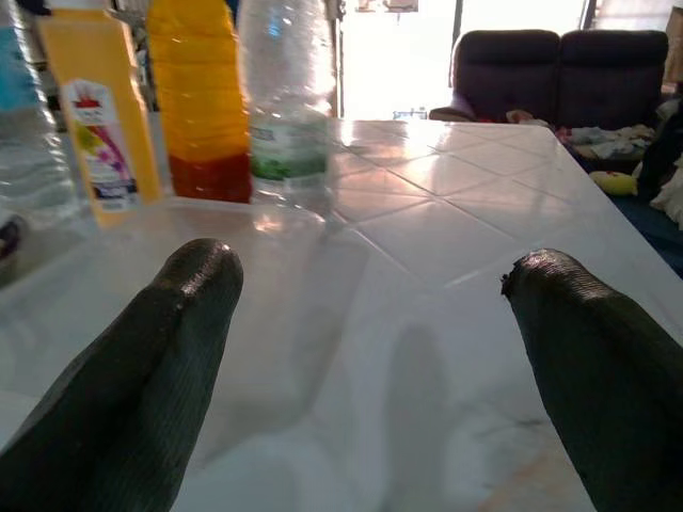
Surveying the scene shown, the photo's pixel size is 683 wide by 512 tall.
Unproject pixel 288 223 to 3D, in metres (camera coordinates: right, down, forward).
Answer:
(-0.041, -0.021, 0.334)

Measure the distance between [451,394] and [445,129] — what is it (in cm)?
58.6

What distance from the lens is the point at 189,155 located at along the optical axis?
1.061 feet

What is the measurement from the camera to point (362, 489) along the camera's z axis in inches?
6.10

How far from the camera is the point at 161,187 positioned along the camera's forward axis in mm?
373

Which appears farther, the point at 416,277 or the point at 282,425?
the point at 416,277

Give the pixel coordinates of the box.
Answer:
[267, 288]

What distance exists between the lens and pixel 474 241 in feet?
1.095

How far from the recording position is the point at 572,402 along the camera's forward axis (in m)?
0.076

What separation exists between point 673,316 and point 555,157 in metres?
0.362

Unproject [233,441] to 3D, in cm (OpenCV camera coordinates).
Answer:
(-4.3, 7.6, 17.2)

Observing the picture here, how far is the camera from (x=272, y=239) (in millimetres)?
329

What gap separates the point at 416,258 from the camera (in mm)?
308

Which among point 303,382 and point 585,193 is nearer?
point 303,382

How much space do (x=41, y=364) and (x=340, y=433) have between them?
15.6cm

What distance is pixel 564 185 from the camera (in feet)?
1.514

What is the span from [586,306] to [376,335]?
161 millimetres

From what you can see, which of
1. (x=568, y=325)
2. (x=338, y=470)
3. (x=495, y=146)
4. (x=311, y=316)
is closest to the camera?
(x=568, y=325)
